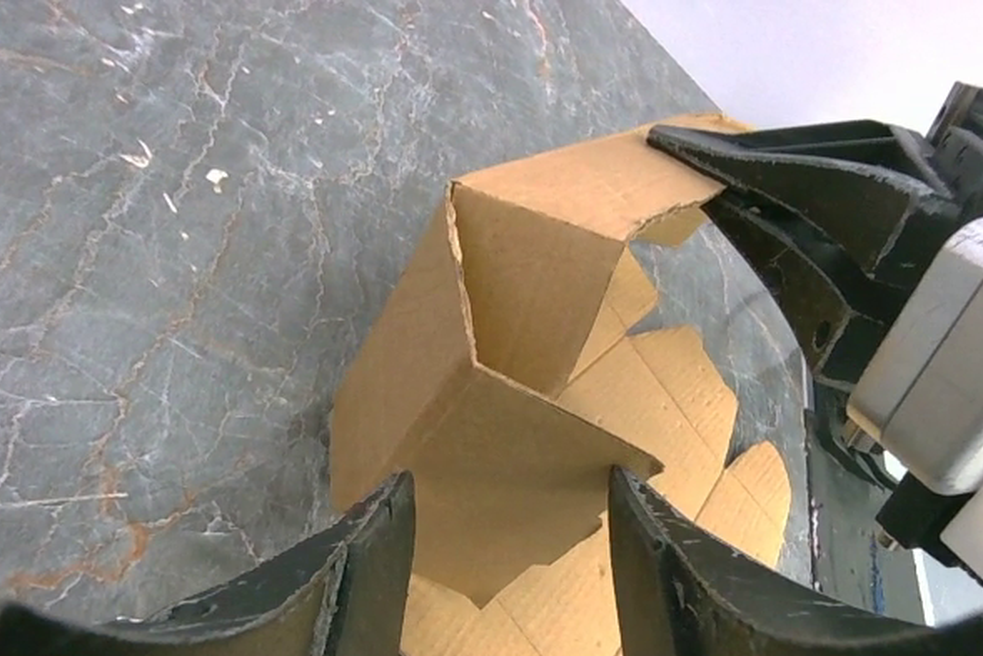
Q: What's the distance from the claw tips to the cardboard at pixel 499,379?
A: approx. 0.030 meters
